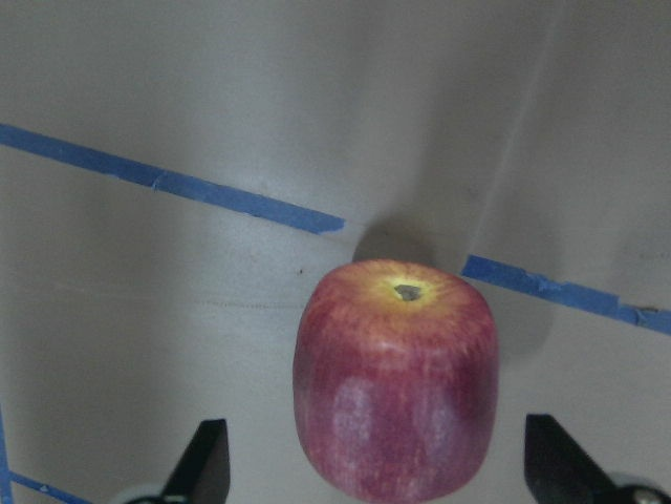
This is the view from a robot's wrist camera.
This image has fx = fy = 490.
Would you say point (211, 201) or the apple at (396, 379) is farther from the camera? point (211, 201)
